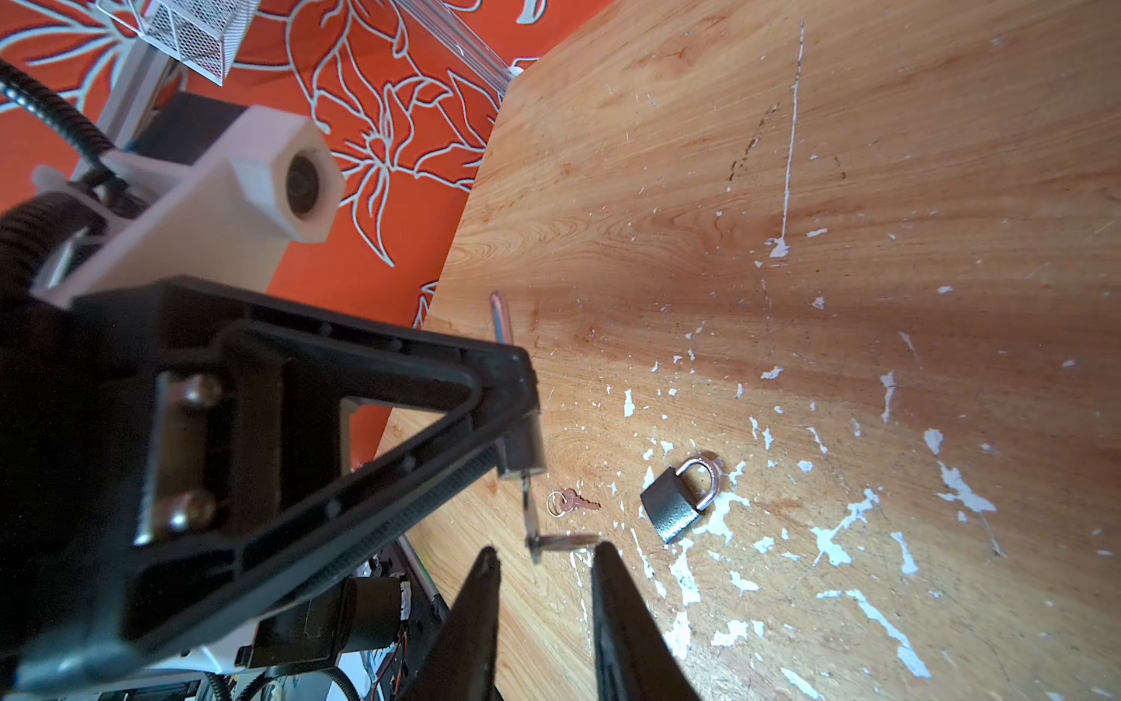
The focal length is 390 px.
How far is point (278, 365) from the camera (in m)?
0.093
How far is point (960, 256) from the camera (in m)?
0.184
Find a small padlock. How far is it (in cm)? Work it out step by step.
Location: (667, 498)
Opposite edges: (651, 520), (720, 461)
Apparent span = √((720 - 651)² + (520 - 461)²) = 91 px
True span ≈ 5.5 cm
Depth = focal length × true span / apparent span = 390 × 5.5 / 91 = 23.6 cm
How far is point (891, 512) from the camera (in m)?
0.173
